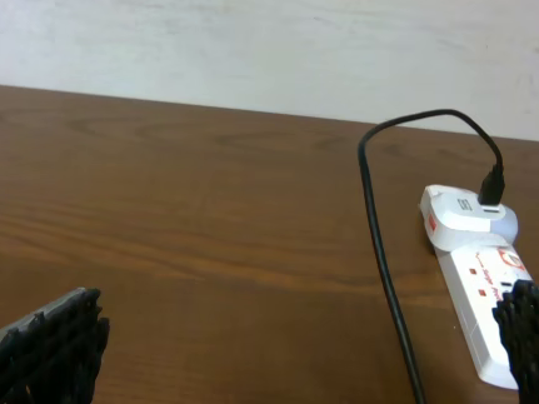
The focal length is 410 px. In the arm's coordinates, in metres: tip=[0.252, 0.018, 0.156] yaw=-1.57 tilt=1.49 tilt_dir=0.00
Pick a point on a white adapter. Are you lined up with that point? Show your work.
White adapter: pixel (464, 209)
Going straight down, the gripper lands: below the image
Error right in the image ≈ 0.146 m
Error up in the image ≈ 0.215 m
Image right, in the arm's axes = (cos(yaw), sin(yaw)) = (cos(-1.57), sin(-1.57)) = (0.001, -1.000)
Image up, in the arm's axes = (-sin(yaw), cos(yaw)) = (1.000, 0.001)
Move = error right · image right + error up · image up = 0.146 · (0.001, -1.000) + 0.215 · (1.000, 0.001) = (0.215, -0.146) m
Goal = tip + move = (0.252, 0.018) + (0.215, -0.146) = (0.467, -0.128) m
Length of the move = √(0.215² + (-0.146)²) = 0.260 m
Lined up (within 0.02 m)? 0.260 ≥ 0.02, so no
